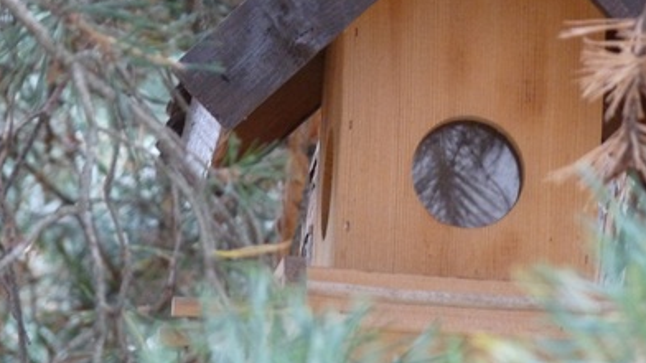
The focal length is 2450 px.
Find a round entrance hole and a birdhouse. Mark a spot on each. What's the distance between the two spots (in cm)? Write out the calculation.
Round entrance hole: pixel (467, 174), depth ≈ 117.4 cm
Birdhouse: pixel (447, 70), depth ≈ 116.7 cm
Difference across the image ≈ 5.1 cm
Depth difference = 117.4 − 116.7 = 0.7 cm
Straight-line distance = √(difference across the image² + depth difference²) = √(5.1² + 0.7²) = 5.1 cm
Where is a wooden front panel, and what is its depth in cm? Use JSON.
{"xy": [457, 75], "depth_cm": 116.8}
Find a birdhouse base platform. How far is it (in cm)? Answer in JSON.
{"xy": [412, 302], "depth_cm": 104.0}
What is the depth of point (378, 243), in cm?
114.8
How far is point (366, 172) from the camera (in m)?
1.154
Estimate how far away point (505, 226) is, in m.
1.160
